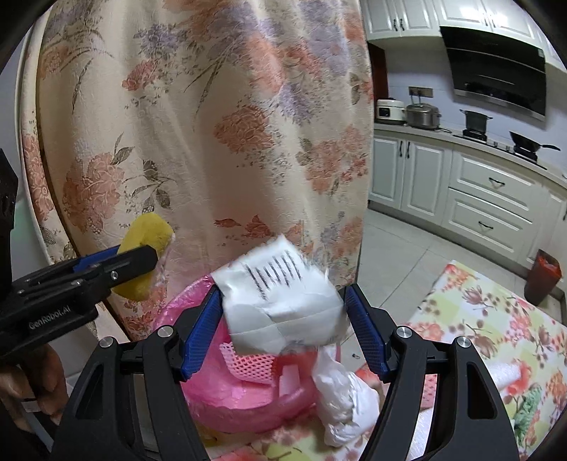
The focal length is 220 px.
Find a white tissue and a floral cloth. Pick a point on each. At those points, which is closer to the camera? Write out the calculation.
White tissue: pixel (280, 304), depth: about 10.5 cm
Floral cloth: pixel (225, 117), depth: about 26.5 cm
Depths: 10.5 < 26.5
Closer: white tissue
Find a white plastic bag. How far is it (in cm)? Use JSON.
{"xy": [347, 405], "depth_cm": 15.6}
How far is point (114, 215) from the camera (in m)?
0.207
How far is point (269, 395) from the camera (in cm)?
33.2
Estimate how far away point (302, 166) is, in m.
0.387
